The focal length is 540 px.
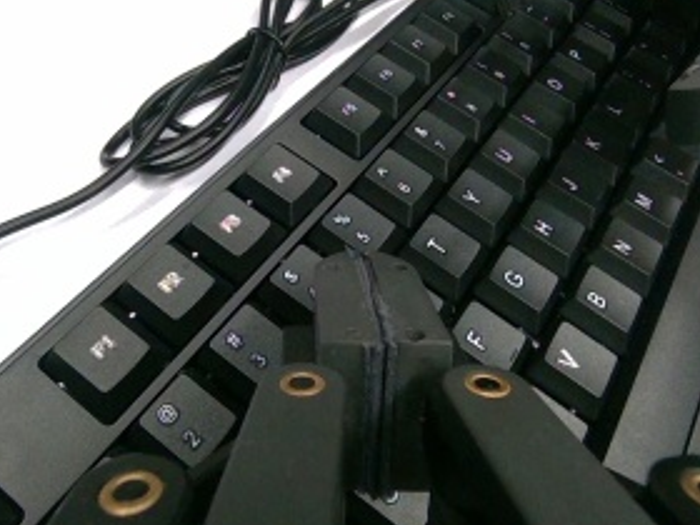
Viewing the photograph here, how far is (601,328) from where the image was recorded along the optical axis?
5.05 inches

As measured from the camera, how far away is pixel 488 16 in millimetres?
185

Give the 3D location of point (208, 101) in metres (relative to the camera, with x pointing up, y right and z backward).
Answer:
(0.050, -0.044, -0.165)

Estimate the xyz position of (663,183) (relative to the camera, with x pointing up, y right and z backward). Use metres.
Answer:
(0.022, 0.087, -0.156)

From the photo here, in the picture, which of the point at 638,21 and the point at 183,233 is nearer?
the point at 183,233

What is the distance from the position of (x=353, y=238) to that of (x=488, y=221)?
0.115ft

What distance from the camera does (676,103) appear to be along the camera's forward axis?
12.0cm

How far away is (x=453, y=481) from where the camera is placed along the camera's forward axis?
6.5cm

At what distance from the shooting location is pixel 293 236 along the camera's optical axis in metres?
0.126

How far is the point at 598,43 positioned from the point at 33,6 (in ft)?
0.620

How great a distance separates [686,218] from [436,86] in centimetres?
8.0

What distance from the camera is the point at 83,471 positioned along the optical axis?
0.093 m

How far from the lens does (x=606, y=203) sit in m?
0.154

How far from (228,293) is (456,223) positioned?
0.060 metres

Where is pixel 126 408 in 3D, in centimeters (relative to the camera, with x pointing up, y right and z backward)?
(-2.8, -4.2, -10.0)

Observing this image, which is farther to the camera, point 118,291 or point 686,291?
point 686,291

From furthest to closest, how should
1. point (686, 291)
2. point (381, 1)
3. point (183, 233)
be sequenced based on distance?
point (381, 1) > point (686, 291) > point (183, 233)

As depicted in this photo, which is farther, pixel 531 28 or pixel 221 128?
pixel 531 28

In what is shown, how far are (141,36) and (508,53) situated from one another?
120 millimetres

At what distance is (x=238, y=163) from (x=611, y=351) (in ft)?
0.320

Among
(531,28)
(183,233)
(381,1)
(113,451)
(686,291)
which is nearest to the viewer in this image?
(113,451)

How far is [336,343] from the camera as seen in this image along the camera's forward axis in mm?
72

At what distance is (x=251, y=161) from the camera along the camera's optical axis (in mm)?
134
